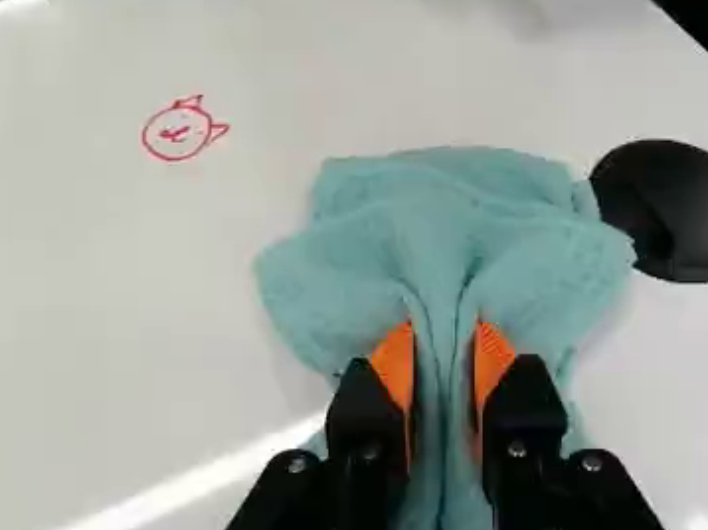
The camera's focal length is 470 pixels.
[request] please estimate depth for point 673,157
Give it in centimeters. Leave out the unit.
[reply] 23.5
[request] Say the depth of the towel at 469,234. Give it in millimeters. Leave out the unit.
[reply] 215
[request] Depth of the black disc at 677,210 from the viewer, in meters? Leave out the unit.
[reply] 0.220
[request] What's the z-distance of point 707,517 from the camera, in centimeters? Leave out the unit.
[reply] 16.4
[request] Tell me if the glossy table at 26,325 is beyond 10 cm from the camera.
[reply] Yes.
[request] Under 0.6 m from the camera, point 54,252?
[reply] Yes.
